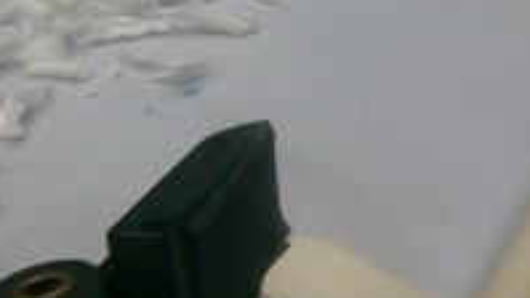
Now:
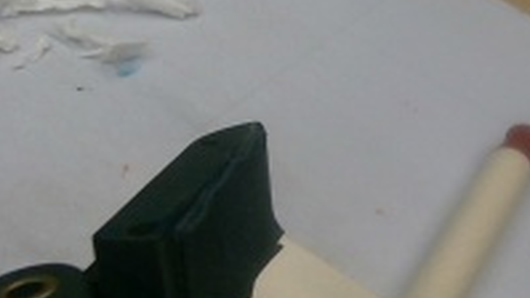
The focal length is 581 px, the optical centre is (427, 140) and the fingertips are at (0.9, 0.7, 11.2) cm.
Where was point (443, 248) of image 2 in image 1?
[511, 255]
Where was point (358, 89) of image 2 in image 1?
[417, 94]
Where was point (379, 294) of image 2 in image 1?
out of view
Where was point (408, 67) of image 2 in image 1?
[468, 68]
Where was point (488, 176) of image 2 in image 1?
out of view
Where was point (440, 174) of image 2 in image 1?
[506, 177]
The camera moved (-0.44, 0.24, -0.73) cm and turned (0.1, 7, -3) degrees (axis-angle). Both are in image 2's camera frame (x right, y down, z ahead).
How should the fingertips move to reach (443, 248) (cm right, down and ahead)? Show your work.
Same point in image 1: (511, 255)
Lens distortion: small
With the camera's turn undone = (511, 255) rotated by (-0.1, -7, 3) degrees = (433, 257)
Disparity in x = 433 - 443 = -10 px
Pixels from centre = 433 - 427 = 6 px
Depth = (focal length · move right - pixels from centre · move ahead) / disparity = (581 · (-0.44) - 6 · (-0.73)) / (-10) = (-255.64 - (-4.38)) / (-10) = -251.26 / (-10) = 25.1 cm
Right of the camera = (x - centre x) · depth / focal length = (443 - 427) · 25.1 / 581 = 0.7 cm
Down from the camera = (y - centre y) · depth / focal length = (248 - 140) · 25.1 / 581 = 4.7 cm
From the fingertips = (right, down, depth) - fingertips = (0.7, 4.7, 25.1) - (0.9, 0.7, 11.2) = (-0.2, 4.0, 13.9) cm
Between the fingers? no
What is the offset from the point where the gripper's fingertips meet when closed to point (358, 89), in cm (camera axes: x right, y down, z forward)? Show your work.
Same point in image 1: (417, 94)
Lens distortion: small
With the camera's turn undone = (417, 94) rotated by (-0.1, -7, 3) degrees = (348, 92)
Disparity in x = 348 - 358 = -10 px
Pixels from centre = 348 - 427 = -79 px
Depth = (focal length · move right - pixels from centre · move ahead) / disparity = (581 · (-0.44) - (-79) · (-0.73)) / (-10) = (-255.64 - 57.67) / (-10) = -313.31 / (-10) = 31.3 cm
Right of the camera = (x - centre x) · depth / focal length = (358 - 427) · 31.3 / 581 = -3.7 cm
Down from the camera = (y - centre y) · depth / focal length = (89 - 140) · 31.3 / 581 = -2.7 cm
From the fingertips = (right, down, depth) - fingertips = (-3.7, -2.7, 31.3) - (0.9, 0.7, 11.2) = (-4.6, -3.4, 20.1) cm
Between the fingers? no
